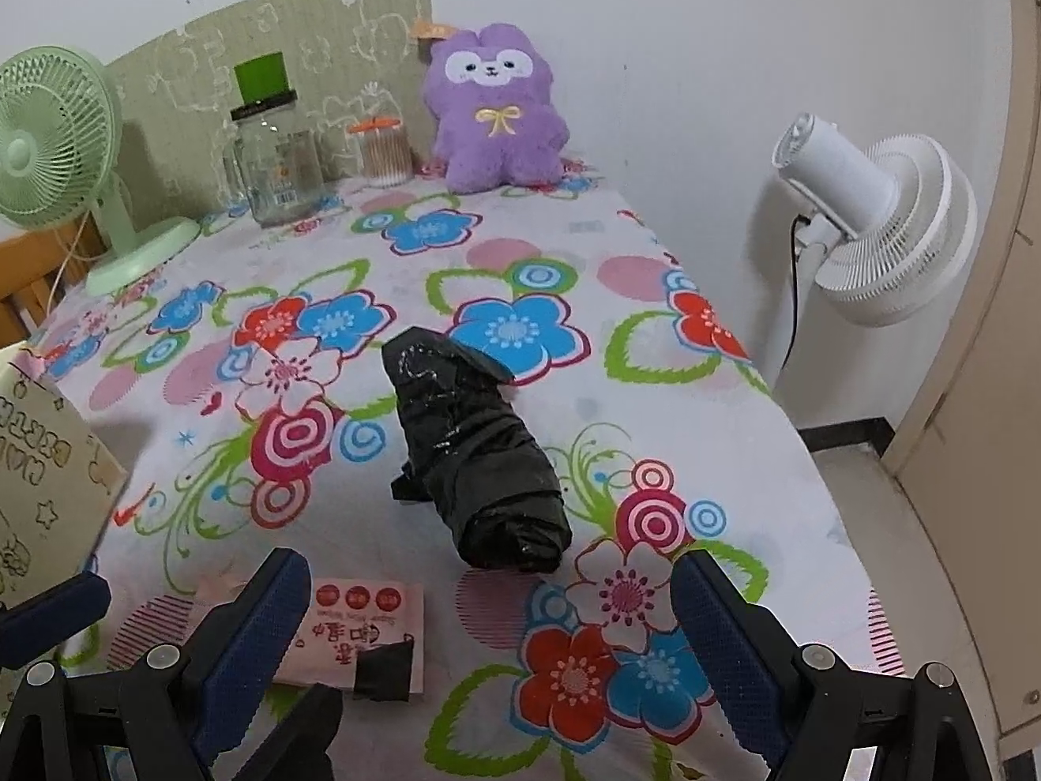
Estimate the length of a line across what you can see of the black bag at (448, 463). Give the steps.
True span ≈ 5.7 cm
Edge pixels: (392, 488), (526, 429)
Span in pixels = √((526 − 392)² + (488 − 429)²) = 146 px
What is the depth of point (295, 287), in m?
0.34
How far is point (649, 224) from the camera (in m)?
0.62
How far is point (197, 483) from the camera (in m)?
0.21
